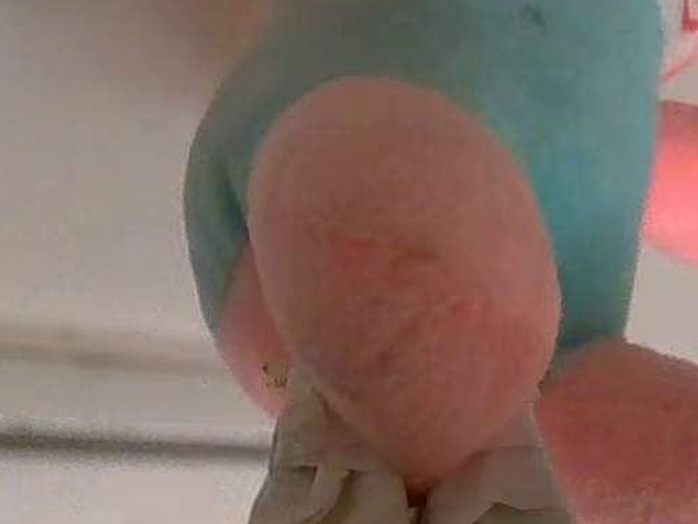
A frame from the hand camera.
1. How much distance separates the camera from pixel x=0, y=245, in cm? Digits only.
24.6
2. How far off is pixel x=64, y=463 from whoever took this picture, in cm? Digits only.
26.1
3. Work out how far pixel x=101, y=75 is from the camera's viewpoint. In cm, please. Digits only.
25.5
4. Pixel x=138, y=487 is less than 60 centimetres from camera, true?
yes
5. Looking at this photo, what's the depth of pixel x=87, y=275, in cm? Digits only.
25.9
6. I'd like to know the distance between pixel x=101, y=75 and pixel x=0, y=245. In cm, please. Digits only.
5.5
